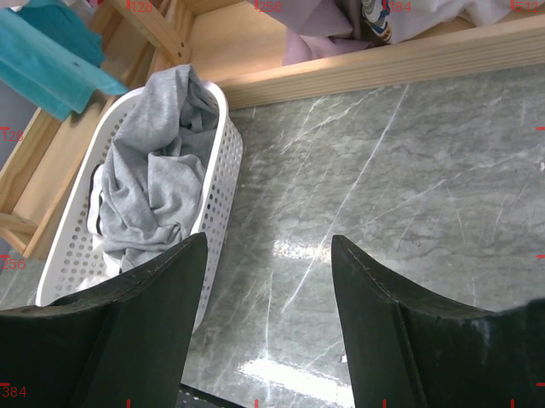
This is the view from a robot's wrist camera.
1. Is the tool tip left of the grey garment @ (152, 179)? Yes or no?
No
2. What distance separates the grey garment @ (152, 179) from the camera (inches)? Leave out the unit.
14.3
